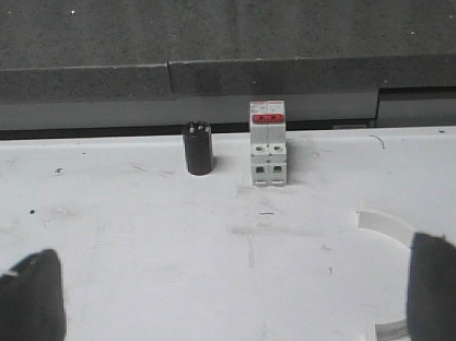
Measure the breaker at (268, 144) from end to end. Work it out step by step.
True span: about 8.4 cm
Edges: (267, 100), (269, 184)
Apparent span = sqrt((269 - 267)^2 + (184 - 100)^2) = 84 px
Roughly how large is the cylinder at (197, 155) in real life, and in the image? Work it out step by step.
True span: about 5.7 cm
Edges: (196, 122), (199, 175)
Apparent span = sqrt((199 - 196)^2 + (175 - 122)^2) = 53 px
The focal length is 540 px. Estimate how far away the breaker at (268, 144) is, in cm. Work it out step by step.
Depth = focal length * true span / apparent span = 540 * 8.4 / 84 = 54.0 cm
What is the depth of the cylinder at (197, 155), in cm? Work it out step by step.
Depth = focal length * true span / apparent span = 540 * 5.7 / 53 = 58.1 cm
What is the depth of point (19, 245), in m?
0.50
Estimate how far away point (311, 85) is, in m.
0.58
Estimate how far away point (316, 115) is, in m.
0.61
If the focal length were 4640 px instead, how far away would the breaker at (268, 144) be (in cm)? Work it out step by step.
Depth = focal length * true span / apparent span = 4640 * 8.4 / 84 = 464.0 cm
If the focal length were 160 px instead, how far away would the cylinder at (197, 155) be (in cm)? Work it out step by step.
Depth = focal length * true span / apparent span = 160 * 5.7 / 53 = 17.2 cm
